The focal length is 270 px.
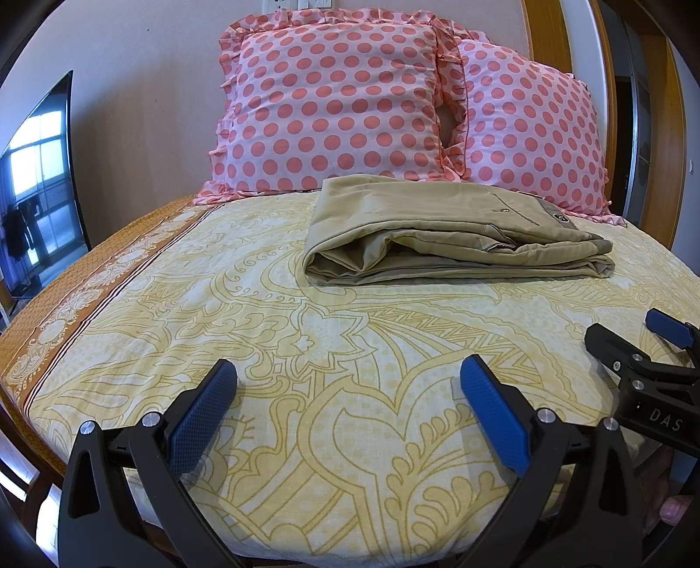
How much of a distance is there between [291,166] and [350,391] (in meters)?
0.419

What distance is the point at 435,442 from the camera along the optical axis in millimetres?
85

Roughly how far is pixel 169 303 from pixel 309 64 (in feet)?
1.561

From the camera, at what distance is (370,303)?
0.163m

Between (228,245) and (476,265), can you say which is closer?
(476,265)

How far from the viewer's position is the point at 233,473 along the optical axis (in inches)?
2.89

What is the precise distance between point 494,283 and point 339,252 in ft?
0.379

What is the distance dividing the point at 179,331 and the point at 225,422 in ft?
0.244

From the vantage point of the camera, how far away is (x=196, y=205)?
439 millimetres

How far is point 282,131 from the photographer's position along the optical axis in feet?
1.341

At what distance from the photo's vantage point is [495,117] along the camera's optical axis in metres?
0.388

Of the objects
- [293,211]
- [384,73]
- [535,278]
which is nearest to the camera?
[535,278]

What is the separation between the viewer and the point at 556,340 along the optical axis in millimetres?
123

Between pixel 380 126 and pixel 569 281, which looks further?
pixel 380 126

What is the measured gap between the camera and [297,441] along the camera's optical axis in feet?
0.288

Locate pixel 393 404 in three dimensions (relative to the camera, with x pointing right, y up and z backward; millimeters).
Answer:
(18, -49, -102)

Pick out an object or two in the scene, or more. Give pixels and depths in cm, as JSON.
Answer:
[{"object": "khaki pants", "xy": [455, 232], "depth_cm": 17.1}, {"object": "bed", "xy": [245, 332], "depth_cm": 14.0}]

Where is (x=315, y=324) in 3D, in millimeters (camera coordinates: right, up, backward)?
(-19, -22, -146)
